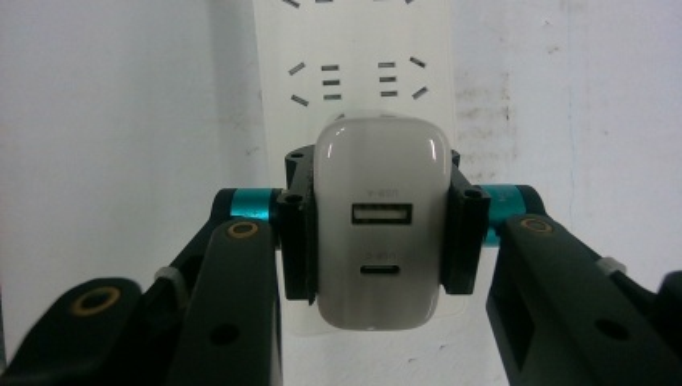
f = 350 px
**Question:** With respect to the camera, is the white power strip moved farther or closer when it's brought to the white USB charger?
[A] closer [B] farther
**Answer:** A

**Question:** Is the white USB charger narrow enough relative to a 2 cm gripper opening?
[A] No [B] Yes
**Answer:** A

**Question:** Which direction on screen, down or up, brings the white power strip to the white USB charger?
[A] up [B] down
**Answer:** B

